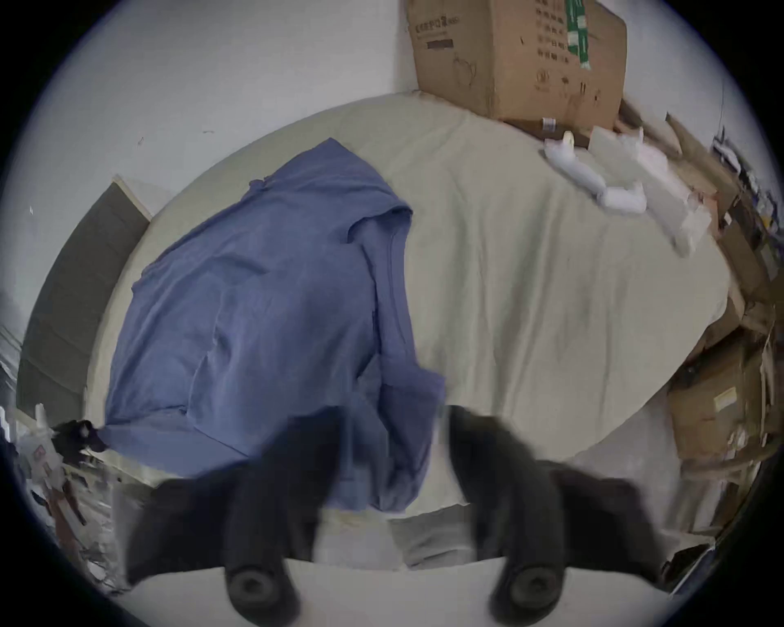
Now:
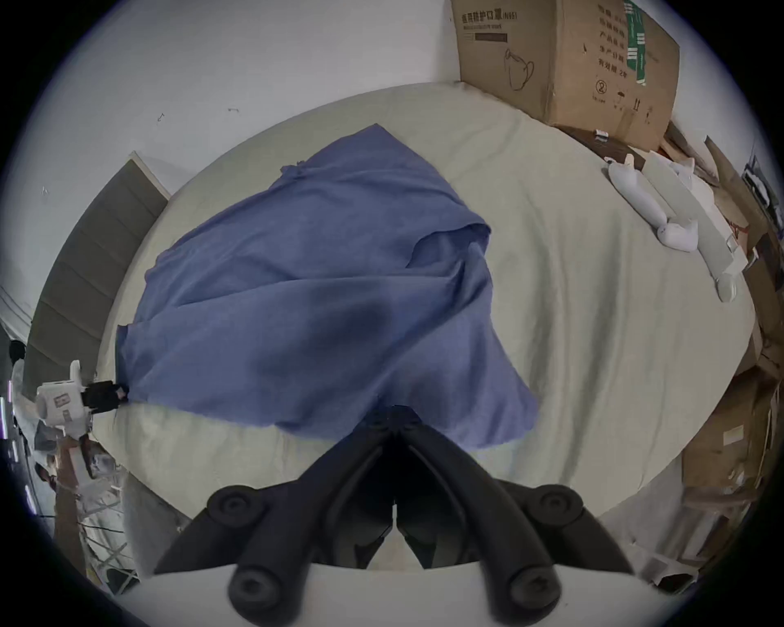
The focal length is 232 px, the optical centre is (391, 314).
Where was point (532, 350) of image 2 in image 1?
[448, 303]
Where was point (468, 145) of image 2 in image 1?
[409, 146]
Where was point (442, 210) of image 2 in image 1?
[373, 200]
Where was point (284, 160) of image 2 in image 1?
[252, 175]
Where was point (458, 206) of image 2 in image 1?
[388, 196]
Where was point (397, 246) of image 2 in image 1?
[336, 234]
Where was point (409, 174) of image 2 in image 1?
[351, 177]
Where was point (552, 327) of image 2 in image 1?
[468, 283]
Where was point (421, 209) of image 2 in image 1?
[358, 203]
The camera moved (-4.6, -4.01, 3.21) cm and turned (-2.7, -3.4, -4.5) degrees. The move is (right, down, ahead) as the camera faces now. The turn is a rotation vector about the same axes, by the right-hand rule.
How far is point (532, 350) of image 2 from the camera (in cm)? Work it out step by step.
Same point in image 1: (448, 303)
Lens distortion: too large to triangulate
Depth ≈ 15.1 cm
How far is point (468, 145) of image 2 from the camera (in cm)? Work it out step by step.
Same point in image 1: (409, 146)
Lens distortion: too large to triangulate
Depth ≈ 28.7 cm
